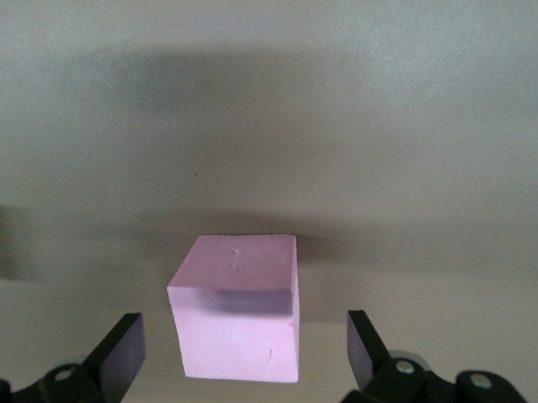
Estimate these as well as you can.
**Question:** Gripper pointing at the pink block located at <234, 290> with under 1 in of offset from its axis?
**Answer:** Yep.

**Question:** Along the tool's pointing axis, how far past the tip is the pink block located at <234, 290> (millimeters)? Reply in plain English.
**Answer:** The approach-axis offset between the TCP and the pink block located at <234, 290> is 5 mm.

